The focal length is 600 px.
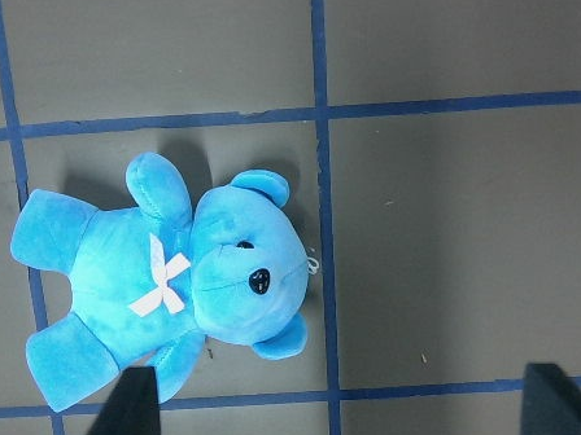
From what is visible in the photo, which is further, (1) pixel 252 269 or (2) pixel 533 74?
(2) pixel 533 74

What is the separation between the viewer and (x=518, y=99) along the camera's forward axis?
462 millimetres

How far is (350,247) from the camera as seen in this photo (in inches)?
18.65

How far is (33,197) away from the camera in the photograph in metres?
0.42

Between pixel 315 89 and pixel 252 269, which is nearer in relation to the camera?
pixel 252 269

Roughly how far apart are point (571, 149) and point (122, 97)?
1.142 feet

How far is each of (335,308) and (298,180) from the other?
10.7 cm

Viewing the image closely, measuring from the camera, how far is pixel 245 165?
465 millimetres

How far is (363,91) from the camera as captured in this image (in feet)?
1.51

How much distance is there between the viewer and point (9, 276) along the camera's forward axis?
47.5cm

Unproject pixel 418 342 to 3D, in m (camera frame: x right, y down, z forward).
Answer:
(0.103, 0.101, 0.483)

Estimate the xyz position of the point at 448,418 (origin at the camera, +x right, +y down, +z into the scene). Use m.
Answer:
(0.130, 0.166, 0.490)

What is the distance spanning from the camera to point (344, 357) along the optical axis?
1.588ft

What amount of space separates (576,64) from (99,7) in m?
0.36

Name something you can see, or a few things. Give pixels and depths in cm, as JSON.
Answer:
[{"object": "blue bear", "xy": [177, 280], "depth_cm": 41.2}]

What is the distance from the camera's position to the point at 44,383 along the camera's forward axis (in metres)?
0.40

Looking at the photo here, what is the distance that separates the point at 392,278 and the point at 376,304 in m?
0.02

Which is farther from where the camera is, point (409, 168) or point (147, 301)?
point (409, 168)
